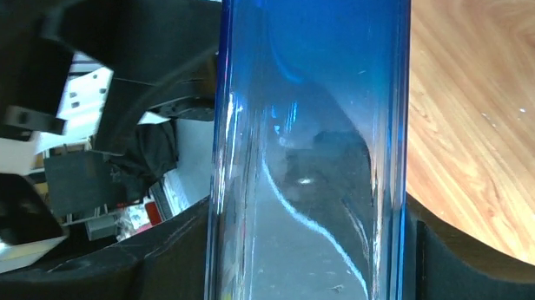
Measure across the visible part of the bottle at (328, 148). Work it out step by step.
Physical span: about 5.7 cm
Opposite edges: (214, 148), (405, 148)
Span in pixels = 405 - 214 = 191 px
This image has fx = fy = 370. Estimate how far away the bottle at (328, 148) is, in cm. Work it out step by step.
Distance from the camera = focal length * physical span / span in pixels = 370 * 5.7 / 191 = 11.0 cm
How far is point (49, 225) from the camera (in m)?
0.178
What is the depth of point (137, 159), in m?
0.762
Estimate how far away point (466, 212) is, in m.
0.283
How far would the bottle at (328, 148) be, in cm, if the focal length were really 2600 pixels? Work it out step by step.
Distance from the camera = focal length * physical span / span in pixels = 2600 * 5.7 / 191 = 77.6 cm
